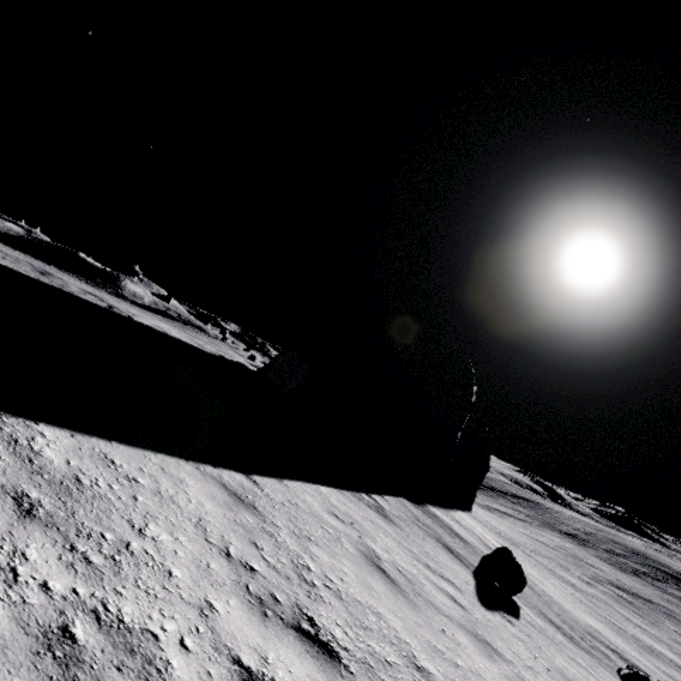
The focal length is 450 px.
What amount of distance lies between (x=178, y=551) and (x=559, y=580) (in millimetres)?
27644

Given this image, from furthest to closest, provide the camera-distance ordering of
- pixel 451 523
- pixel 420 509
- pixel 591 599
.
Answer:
pixel 591 599, pixel 451 523, pixel 420 509

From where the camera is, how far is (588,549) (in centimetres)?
5124

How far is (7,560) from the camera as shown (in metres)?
2.45

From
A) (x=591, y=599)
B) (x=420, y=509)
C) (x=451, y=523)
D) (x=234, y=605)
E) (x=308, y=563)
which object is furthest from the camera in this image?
(x=591, y=599)

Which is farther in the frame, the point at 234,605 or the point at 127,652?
the point at 234,605

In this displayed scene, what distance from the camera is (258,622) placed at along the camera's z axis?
3409 millimetres

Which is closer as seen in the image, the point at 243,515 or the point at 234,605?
the point at 234,605

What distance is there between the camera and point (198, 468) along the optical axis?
558 centimetres

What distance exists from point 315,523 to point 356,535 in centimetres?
117

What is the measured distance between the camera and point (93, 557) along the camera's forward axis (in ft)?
9.51

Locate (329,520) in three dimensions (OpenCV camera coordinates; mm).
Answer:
(-164, 2936, 7191)

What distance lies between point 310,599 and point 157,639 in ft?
6.63

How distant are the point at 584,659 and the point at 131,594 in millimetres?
12250

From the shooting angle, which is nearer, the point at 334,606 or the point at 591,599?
the point at 334,606

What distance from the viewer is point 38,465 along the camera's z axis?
3.44 metres

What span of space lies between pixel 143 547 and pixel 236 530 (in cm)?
144

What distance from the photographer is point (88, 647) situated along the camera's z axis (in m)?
2.26

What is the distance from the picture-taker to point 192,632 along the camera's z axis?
2.85 meters

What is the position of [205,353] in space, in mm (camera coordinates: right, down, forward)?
(-5925, 668, 20113)

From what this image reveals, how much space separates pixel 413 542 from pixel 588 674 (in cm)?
442

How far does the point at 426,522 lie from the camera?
13.4m

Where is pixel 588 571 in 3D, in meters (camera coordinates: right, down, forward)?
(20.46, 19.18, 36.00)
